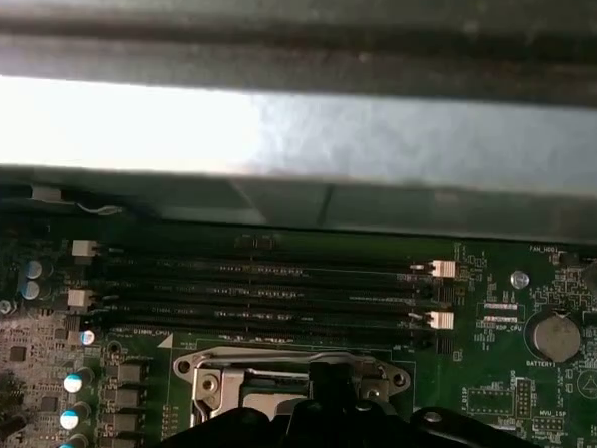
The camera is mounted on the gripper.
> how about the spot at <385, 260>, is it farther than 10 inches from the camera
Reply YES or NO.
NO
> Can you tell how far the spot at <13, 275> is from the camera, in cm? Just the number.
17.9
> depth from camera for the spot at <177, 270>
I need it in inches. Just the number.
7.0
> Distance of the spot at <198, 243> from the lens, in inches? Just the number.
7.0
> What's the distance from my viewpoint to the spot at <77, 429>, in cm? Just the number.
17.1
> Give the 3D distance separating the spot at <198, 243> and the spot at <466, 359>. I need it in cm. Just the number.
12.9
